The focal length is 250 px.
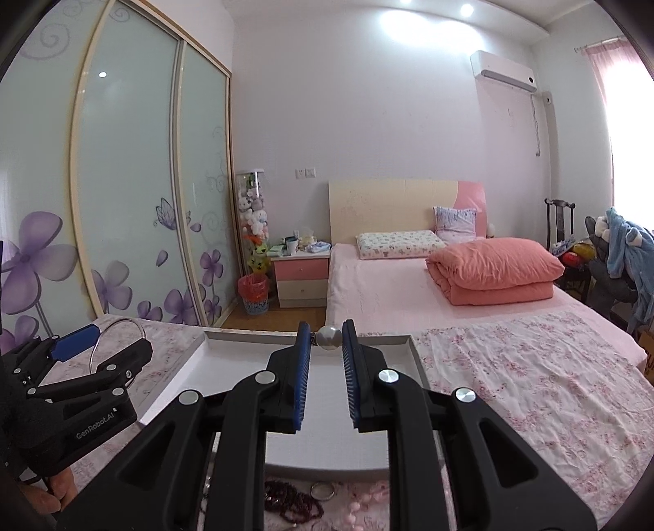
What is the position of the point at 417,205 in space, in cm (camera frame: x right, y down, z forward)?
(80.6, -52.6, 208.5)

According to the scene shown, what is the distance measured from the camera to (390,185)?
81.40 inches

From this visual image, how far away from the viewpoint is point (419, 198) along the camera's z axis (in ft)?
6.789

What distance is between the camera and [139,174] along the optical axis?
1.007m

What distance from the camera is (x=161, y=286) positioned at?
1.229 metres

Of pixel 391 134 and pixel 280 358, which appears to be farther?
pixel 391 134

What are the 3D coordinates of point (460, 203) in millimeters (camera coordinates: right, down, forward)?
(1236, -571, 2041)

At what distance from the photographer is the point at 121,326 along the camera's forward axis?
0.430m

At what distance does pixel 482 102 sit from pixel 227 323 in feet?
10.474

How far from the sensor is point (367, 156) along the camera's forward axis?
2.064m

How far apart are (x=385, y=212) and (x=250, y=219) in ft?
3.826

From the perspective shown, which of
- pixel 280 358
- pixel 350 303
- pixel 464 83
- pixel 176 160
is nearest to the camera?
pixel 280 358

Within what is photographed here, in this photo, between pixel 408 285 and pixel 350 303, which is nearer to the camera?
pixel 350 303

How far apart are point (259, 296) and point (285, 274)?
0.277 meters

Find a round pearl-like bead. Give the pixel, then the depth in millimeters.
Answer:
(329, 338), 124 millimeters

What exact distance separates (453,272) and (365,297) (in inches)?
17.86

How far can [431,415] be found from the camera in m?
0.062

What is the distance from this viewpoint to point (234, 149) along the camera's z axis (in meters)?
2.087
